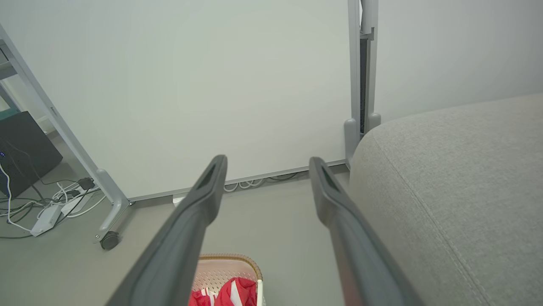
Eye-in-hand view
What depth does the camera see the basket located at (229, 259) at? 45.7 centimetres
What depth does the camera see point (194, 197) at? 7.9 centimetres
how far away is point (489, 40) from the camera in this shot 55.9 centimetres
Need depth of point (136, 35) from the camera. 55.2 centimetres
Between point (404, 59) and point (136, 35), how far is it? 76.6 centimetres
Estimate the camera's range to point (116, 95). 63.8 centimetres
